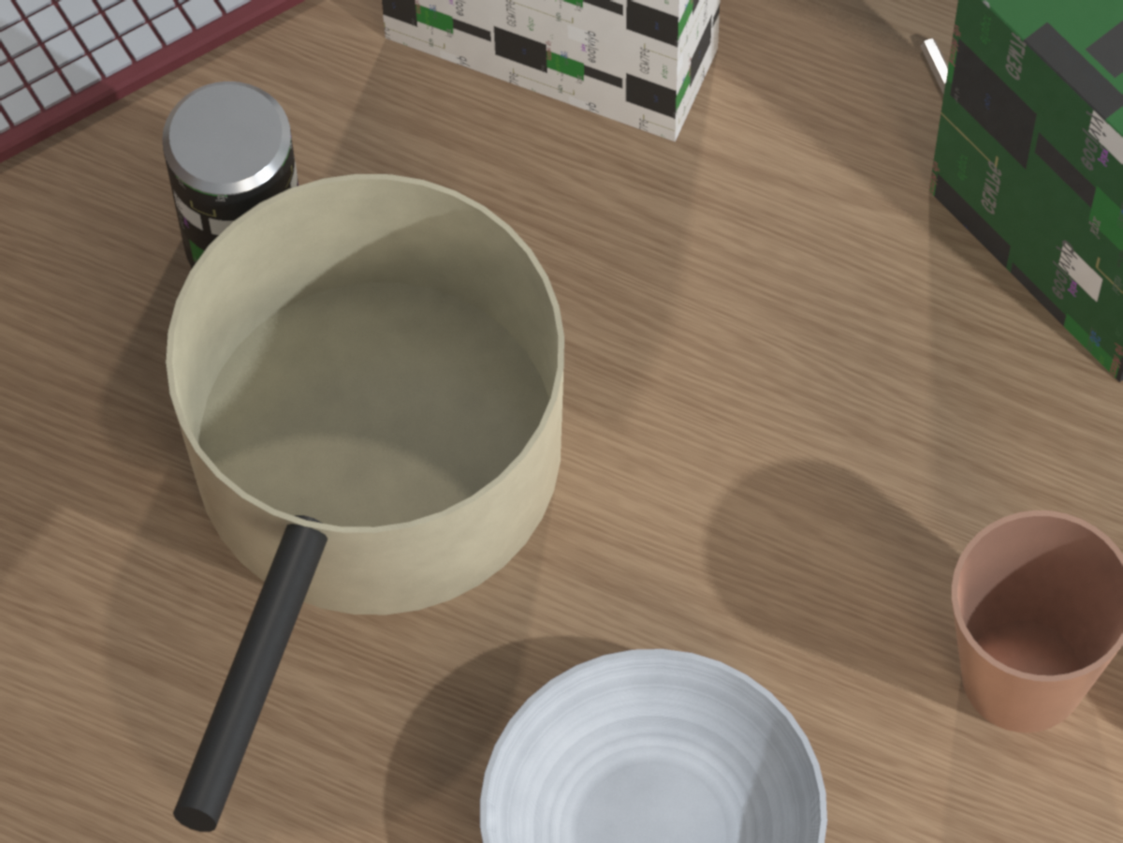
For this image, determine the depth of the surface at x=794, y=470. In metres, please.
Estimated at 2.09 m.

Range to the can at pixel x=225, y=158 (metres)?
2.03 m or so.

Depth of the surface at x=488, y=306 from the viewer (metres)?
2.12 m, roughly.

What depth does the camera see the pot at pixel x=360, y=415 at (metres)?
The depth is 2.10 m.

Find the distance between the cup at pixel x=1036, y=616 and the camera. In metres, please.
It's roughly 2.04 m from the lens.

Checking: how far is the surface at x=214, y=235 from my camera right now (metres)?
Somewhere near 2.07 m.

